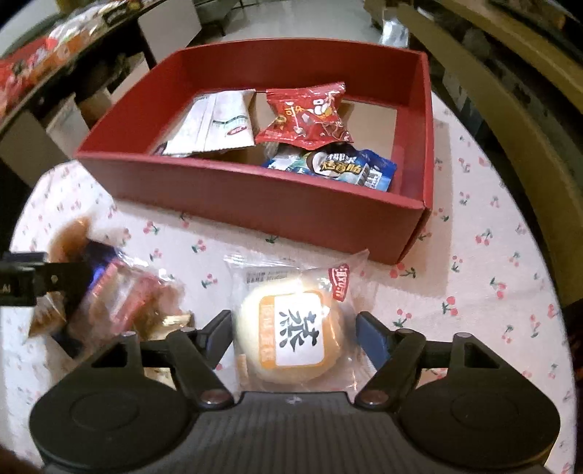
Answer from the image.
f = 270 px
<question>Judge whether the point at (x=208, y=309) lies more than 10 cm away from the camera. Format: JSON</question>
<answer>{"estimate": true}</answer>
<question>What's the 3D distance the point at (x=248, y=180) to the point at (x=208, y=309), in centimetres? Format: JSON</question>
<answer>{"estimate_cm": 9.1}</answer>
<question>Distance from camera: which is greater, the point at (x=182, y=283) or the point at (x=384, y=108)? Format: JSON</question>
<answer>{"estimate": "point at (x=384, y=108)"}</answer>
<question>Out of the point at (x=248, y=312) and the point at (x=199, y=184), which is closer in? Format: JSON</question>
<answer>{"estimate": "point at (x=248, y=312)"}</answer>
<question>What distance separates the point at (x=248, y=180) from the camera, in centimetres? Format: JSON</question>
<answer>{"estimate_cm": 13.8}</answer>
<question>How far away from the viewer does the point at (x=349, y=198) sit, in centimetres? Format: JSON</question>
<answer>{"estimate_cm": 12.3}</answer>
